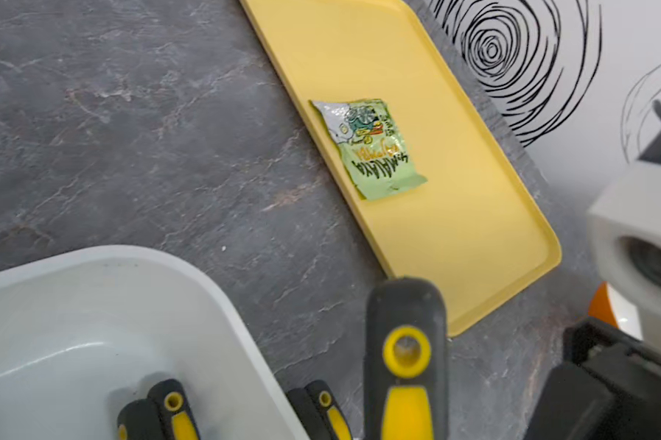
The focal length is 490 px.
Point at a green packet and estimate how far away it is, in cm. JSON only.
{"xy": [376, 148], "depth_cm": 45.8}
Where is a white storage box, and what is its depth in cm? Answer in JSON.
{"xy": [46, 319], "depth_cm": 20.9}
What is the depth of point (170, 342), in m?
0.243
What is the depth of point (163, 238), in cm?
29.6
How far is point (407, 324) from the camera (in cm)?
8.7
